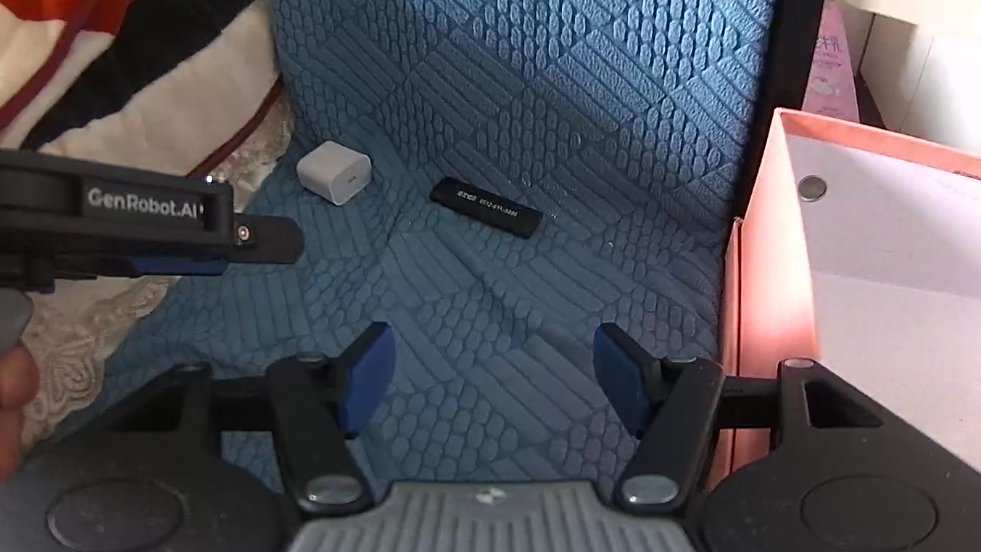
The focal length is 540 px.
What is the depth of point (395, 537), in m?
0.049
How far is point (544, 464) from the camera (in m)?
0.272
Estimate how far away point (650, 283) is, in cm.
33.6
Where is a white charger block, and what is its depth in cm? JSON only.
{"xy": [333, 171], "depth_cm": 40.1}
